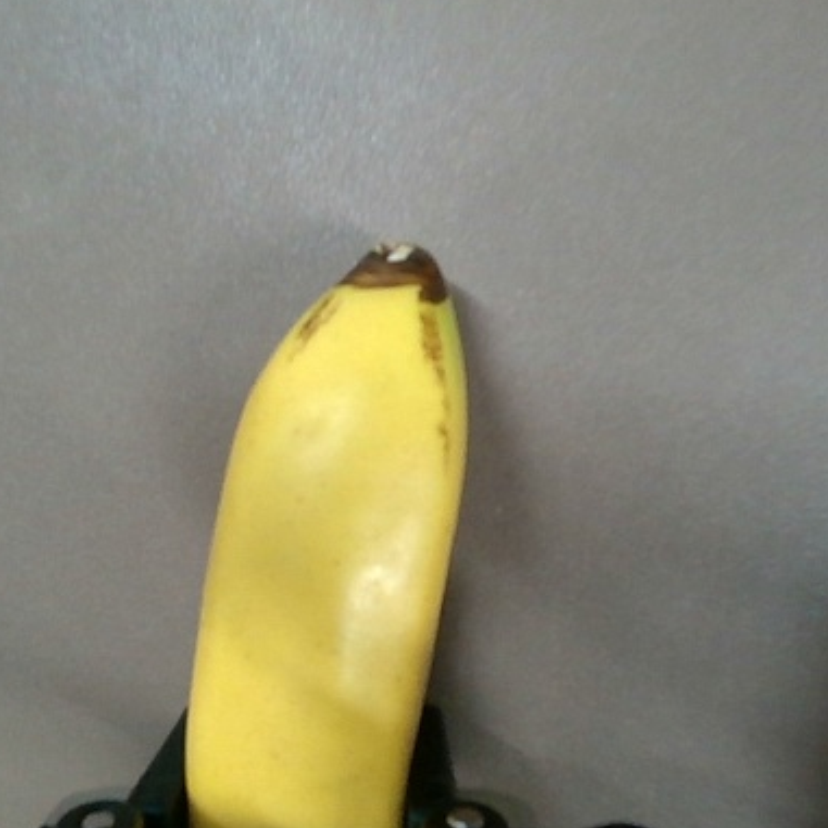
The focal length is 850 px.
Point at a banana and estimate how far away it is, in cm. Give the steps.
Location: (346, 461)
Edges: (203, 593), (434, 631)
Apparent size = sqrt((434 - 203)^2 + (631 - 593)^2) = 234 px
Real size: about 3.5 cm
Depth = focal length * real size / apparent size = 850 * 3.5 / 234 = 12.7 cm
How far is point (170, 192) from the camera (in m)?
0.147
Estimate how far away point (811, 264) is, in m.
0.134
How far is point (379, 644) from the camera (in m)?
0.119
